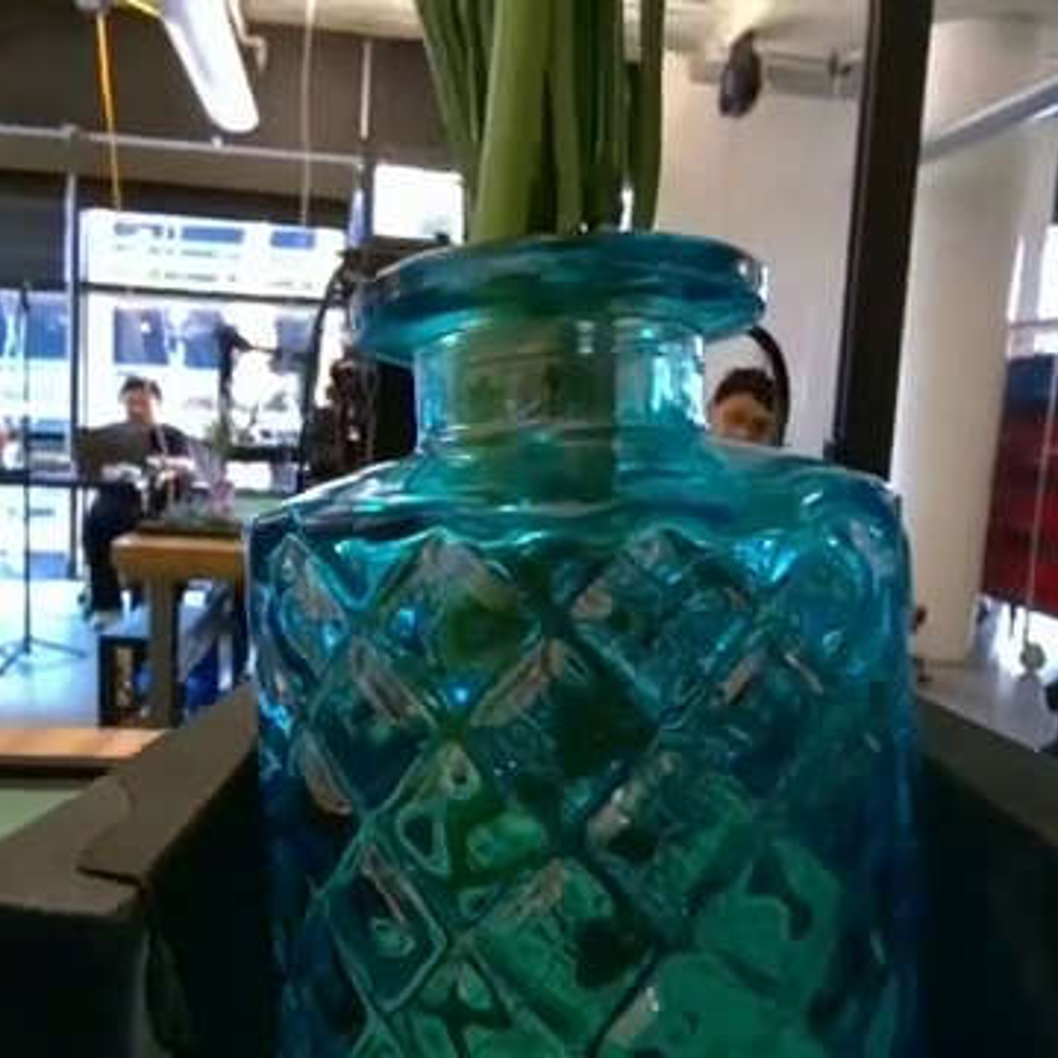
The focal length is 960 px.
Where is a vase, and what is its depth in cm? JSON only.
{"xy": [577, 606], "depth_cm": 7.2}
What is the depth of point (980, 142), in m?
3.913
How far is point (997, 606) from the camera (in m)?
4.405
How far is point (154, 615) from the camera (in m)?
1.949
